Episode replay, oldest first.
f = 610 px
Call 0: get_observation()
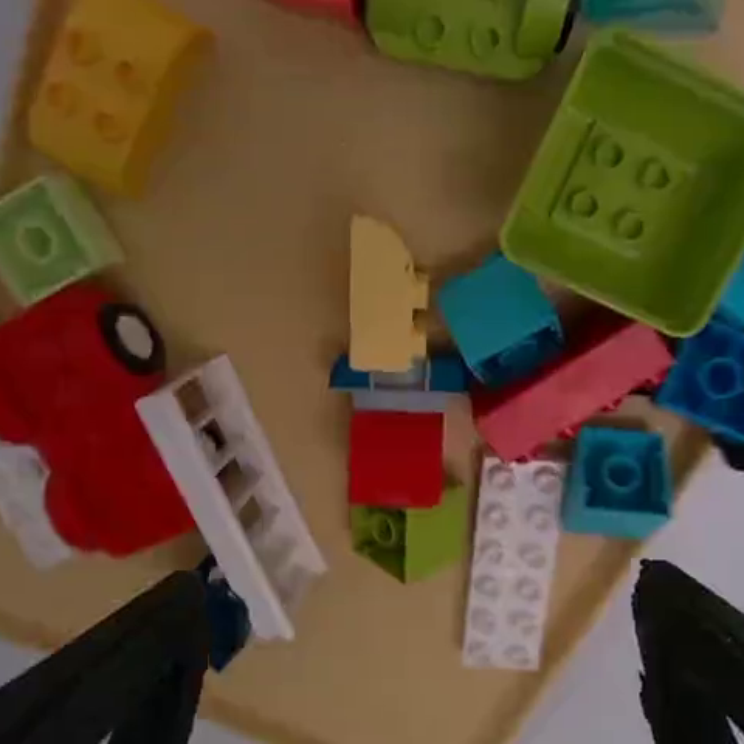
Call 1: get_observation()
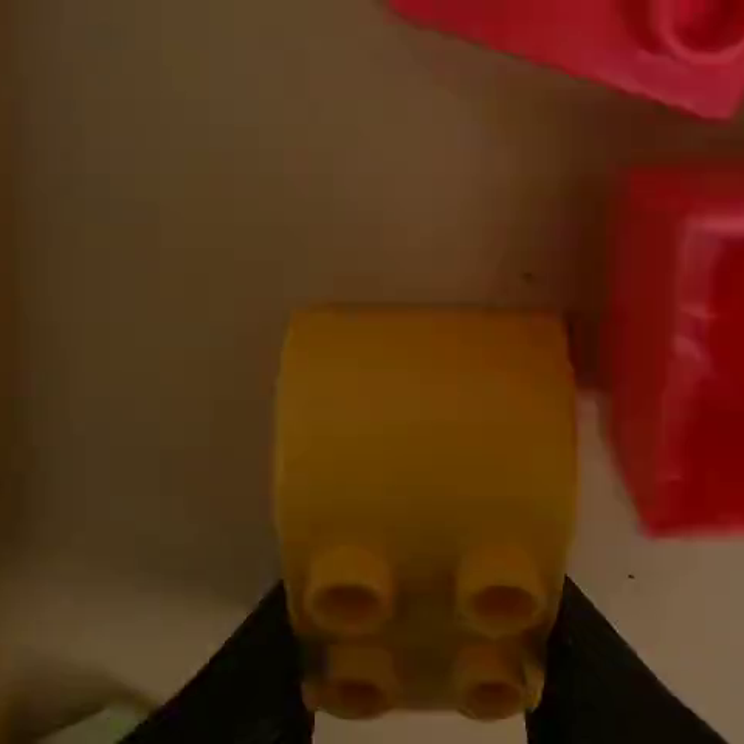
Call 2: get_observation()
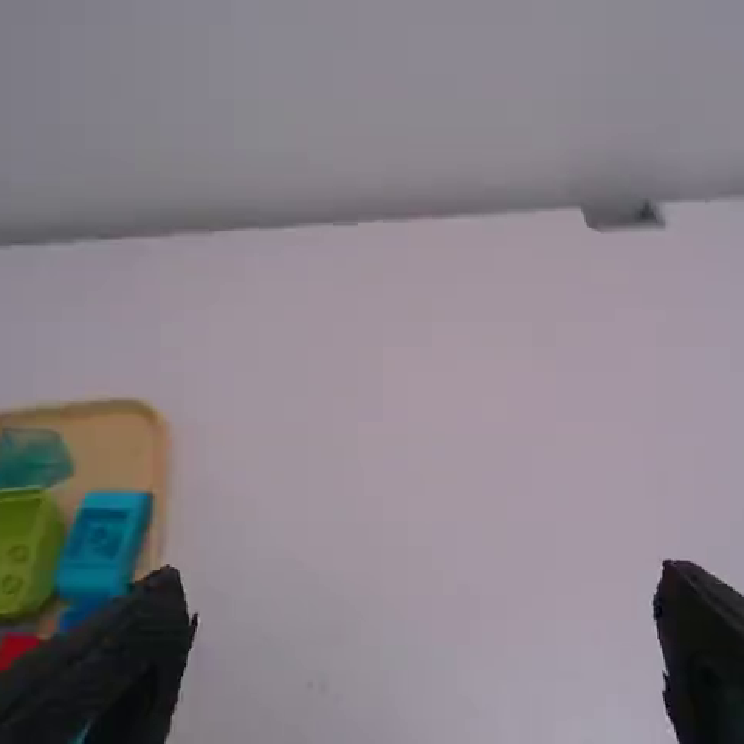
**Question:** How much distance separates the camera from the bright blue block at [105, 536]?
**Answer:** That's 32.3 centimetres.

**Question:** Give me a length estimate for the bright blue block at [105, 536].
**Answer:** Somewhere around 6.0 centimetres.

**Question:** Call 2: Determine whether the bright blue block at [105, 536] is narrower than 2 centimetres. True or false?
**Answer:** false

